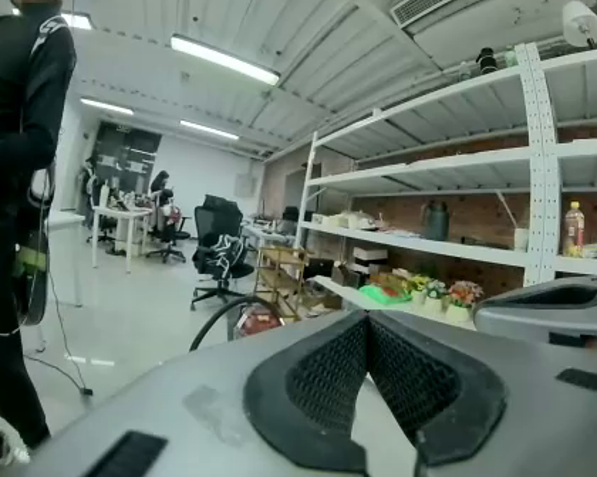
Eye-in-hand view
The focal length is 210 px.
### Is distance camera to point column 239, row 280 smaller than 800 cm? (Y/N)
Y

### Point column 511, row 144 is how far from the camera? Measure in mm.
866 mm

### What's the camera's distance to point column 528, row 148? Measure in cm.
43.9 cm

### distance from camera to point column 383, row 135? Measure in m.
1.537 m

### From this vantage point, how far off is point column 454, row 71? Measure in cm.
112.0 cm

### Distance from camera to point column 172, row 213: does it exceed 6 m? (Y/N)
N

